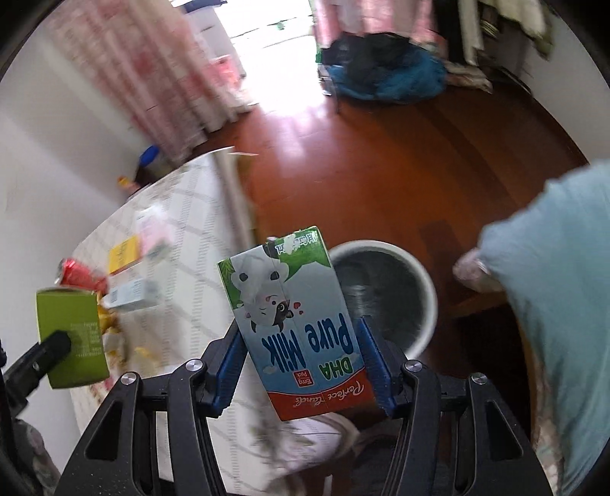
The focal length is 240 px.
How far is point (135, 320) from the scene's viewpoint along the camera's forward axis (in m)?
0.28

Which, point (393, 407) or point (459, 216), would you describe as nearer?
point (393, 407)

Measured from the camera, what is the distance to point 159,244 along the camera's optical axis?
12.52 inches

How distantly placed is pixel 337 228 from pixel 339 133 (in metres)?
0.45

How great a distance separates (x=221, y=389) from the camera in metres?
0.07

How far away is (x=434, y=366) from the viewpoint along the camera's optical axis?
52.2 centimetres

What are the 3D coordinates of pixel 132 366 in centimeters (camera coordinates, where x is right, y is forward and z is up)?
(-26.1, 25.9, -16.3)

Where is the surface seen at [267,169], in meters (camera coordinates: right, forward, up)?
(-0.145, 0.885, 0.357)

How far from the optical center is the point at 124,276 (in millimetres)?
319

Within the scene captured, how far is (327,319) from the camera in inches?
3.92

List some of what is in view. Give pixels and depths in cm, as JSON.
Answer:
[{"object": "bin", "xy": [428, 301], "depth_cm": 35.2}, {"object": "milk carton", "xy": [300, 324], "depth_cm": 10.0}]

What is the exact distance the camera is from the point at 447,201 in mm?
668

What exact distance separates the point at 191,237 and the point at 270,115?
1.01 metres

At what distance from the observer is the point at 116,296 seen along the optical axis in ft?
0.89

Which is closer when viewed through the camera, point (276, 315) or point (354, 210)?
point (276, 315)

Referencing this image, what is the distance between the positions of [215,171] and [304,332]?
0.36 m

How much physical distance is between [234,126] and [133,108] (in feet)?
1.83

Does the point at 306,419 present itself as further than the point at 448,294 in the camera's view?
No
